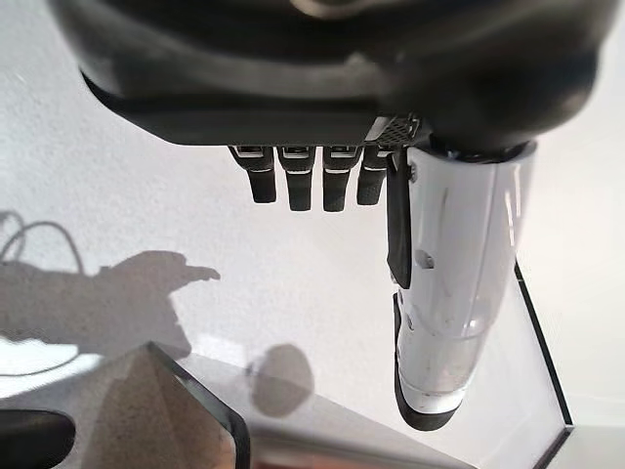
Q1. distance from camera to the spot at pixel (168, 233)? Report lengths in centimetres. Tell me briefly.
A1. It's about 48.8 cm away.

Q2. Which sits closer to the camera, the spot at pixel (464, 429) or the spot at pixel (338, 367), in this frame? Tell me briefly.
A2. That's the spot at pixel (338, 367).

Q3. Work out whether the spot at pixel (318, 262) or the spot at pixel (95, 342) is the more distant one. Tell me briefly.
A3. The spot at pixel (318, 262) is more distant.

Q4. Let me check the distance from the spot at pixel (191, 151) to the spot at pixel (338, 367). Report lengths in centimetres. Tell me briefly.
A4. Roughly 49.2 cm in a straight line.

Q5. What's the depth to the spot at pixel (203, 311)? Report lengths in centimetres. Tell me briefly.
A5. The depth is 49.3 cm.

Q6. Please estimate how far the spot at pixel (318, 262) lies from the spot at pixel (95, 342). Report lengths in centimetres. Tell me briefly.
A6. Around 39.6 cm.

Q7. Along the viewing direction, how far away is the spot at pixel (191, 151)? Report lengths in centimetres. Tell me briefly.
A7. Estimated at 55.1 cm.

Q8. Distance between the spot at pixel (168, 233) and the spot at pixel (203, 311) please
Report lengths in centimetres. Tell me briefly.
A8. They're about 13.3 cm apart.

